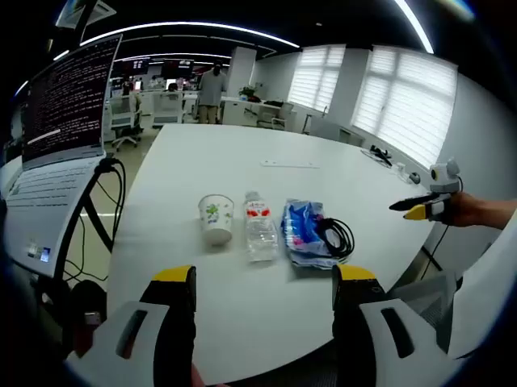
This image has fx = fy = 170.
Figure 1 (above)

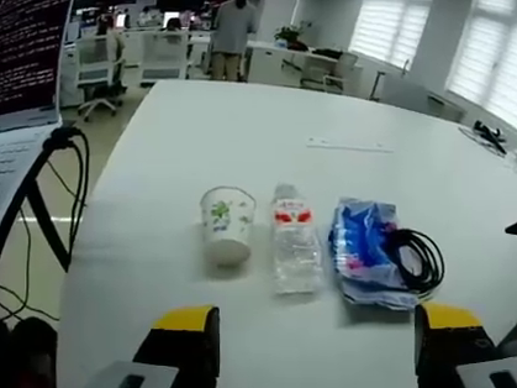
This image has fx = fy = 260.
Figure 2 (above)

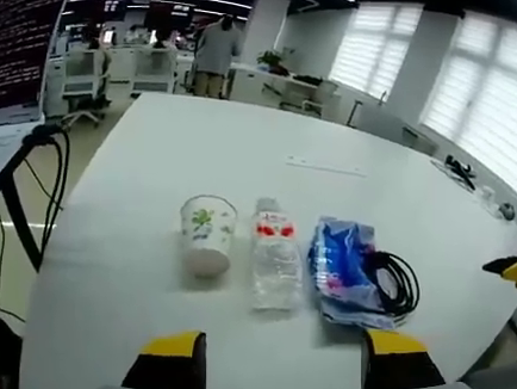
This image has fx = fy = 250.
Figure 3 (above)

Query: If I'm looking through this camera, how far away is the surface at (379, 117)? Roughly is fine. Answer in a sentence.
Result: The surface at (379, 117) appears at a camera distance of 1.9 metres.
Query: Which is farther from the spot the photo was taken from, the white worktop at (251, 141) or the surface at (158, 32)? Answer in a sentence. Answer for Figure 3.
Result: When the white worktop at (251, 141) and the surface at (158, 32) are compared by camera distance, the farther is the surface at (158, 32).
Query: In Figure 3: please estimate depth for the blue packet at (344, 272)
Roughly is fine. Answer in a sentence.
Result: The picture puts the blue packet at (344, 272) at a depth of 0.3 metres.
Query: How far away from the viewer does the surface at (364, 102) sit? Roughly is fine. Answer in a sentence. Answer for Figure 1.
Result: From where the picture was taken, the surface at (364, 102) is about 2.4 metres away.
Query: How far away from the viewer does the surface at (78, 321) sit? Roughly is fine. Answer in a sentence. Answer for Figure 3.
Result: The surface at (78, 321) has a depth from the camera of 0.2 metres.
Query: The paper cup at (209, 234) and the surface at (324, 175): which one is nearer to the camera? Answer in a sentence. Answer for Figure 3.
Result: Looking at the paper cup at (209, 234) and the surface at (324, 175), what sits nearer the lens is the paper cup at (209, 234).
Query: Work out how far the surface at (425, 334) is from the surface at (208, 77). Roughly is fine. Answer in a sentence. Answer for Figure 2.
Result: The vector from the surface at (425, 334) to the surface at (208, 77) has a length of 3.2 metres.
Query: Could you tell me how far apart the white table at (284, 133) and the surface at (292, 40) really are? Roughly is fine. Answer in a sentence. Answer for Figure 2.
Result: Between the white table at (284, 133) and the surface at (292, 40), the distance is 3.5 metres.
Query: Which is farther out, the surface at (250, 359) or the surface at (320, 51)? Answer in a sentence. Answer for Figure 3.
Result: For the surface at (250, 359) versus the surface at (320, 51), the deeper object is the surface at (320, 51).
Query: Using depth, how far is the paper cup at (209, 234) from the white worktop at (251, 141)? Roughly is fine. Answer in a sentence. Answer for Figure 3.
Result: A string stretched from the paper cup at (209, 234) to the white worktop at (251, 141) would measure 0.5 metres.
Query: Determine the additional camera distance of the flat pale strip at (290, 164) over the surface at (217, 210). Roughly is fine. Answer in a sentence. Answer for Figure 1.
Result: The distance from the camera to the flat pale strip at (290, 164) exceeds that to the surface at (217, 210) by 0.4 metres.
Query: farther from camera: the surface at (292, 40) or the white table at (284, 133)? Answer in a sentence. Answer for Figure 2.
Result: Of the surface at (292, 40) and the white table at (284, 133), the camera is farther from the surface at (292, 40).
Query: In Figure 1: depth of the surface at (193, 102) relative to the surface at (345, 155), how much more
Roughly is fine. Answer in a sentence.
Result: The additional distance from the camera to the surface at (193, 102), beyond the surface at (345, 155), is 1.5 metres.
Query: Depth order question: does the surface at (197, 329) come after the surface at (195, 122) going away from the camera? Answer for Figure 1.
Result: No
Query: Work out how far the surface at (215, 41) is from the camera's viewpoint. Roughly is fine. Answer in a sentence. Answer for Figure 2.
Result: The picture puts the surface at (215, 41) at a depth of 2.5 metres.
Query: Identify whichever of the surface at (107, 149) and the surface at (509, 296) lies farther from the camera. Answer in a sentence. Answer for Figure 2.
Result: Measured from the camera, the farther of the surface at (107, 149) and the surface at (509, 296) is the surface at (107, 149).
